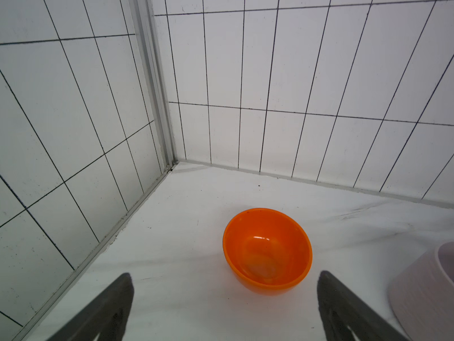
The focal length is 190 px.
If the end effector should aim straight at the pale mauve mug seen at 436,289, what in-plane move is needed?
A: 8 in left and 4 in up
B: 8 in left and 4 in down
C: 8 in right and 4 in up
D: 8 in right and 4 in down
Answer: D
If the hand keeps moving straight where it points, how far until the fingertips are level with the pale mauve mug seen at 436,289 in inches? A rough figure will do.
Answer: 2 in
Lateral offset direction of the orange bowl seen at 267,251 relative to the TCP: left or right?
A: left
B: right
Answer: B
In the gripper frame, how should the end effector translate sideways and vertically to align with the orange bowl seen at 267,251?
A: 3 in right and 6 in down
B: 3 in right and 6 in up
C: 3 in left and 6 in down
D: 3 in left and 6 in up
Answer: A
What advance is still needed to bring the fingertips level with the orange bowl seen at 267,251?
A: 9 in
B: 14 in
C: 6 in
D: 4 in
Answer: C
